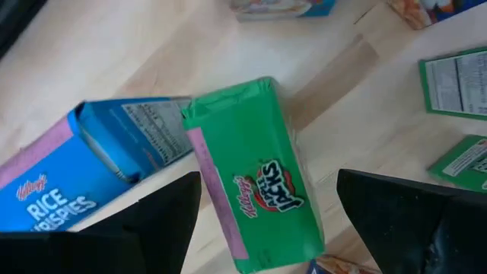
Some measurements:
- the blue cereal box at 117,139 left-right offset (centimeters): 6 left
